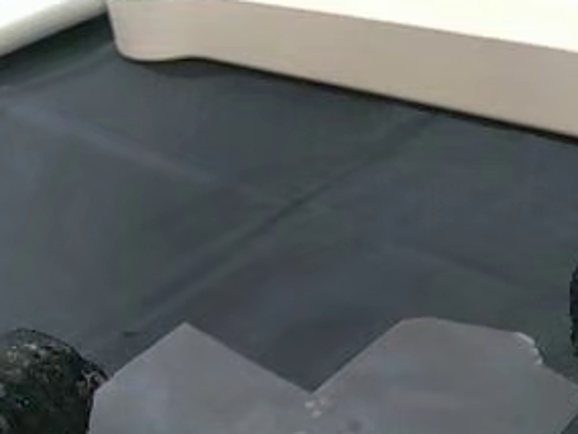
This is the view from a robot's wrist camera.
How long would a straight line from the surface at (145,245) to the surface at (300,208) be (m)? 0.058 metres
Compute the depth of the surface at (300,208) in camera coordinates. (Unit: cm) 30.2 centimetres
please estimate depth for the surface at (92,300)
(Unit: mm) 263 millimetres
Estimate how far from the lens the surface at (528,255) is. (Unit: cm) 26.3 centimetres
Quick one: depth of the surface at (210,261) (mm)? 277 millimetres
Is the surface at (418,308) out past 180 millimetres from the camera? yes
